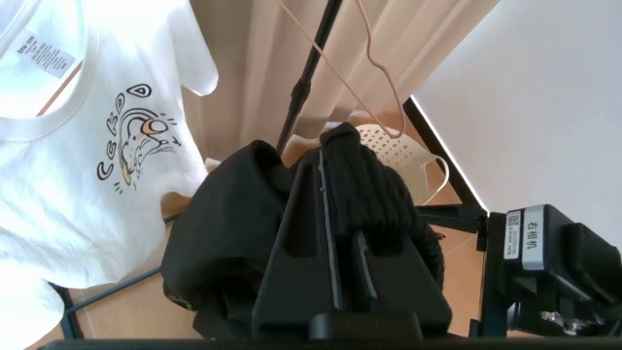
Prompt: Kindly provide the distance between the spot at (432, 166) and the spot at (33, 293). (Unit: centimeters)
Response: 124.2

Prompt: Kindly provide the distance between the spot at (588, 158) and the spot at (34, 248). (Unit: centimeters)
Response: 143.8

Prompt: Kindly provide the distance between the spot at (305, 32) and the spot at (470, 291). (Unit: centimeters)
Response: 132.2

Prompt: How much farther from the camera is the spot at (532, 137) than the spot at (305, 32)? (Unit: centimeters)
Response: 38.6

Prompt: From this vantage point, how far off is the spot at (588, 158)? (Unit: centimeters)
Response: 105.8

